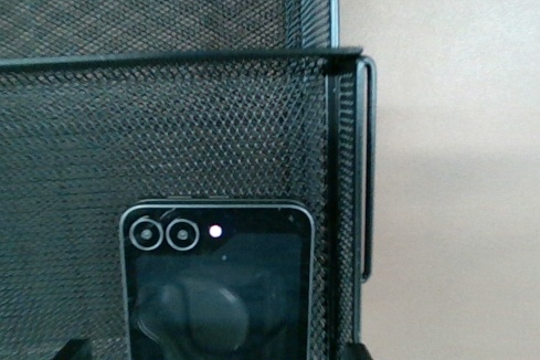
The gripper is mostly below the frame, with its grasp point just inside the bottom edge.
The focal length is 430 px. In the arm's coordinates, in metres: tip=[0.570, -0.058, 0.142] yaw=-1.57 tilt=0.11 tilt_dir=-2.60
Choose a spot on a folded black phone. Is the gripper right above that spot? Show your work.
Folded black phone: at (216, 300)
Where the gripper would land: (222, 347)
Offset right in the image ≈ -0.001 m
Offset up in the image ≈ 0.020 m
Image right, in the arm's axes = (cos(yaw), sin(yaw)) = (cos(-1.57), sin(-1.57)) = (0.001, -1.000)
Image up, in the arm's axes = (-sin(yaw), cos(yaw)) = (1.000, 0.001)
Move = offset right × image right + offset up × image up = -0.001 × (0.001, -1.000) + 0.020 × (1.000, 0.001) = (0.020, 0.001) m
Goal = tip + move = (0.570, -0.058) + (0.020, 0.001) = (0.590, -0.057) m
Length of the move = √(0.020² + 0.001²) = 0.02002 m
Lined up (within 0.02 m)? 0.02002 ≥ 0.02, so no
